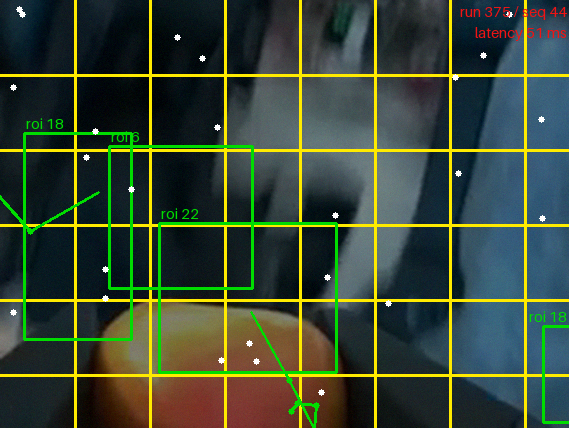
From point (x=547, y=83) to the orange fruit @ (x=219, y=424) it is two hundred fifty-three centimetres.
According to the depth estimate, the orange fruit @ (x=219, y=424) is eight centimetres from the camera.
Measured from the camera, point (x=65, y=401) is eight centimetres away.
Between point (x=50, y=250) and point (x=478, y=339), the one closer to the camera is point (x=50, y=250).
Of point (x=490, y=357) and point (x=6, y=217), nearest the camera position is point (x=6, y=217).
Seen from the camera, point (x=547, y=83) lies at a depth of two hundred forty-eight centimetres.
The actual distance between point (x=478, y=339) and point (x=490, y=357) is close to six centimetres.
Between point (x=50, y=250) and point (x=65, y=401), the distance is sixteen centimetres.
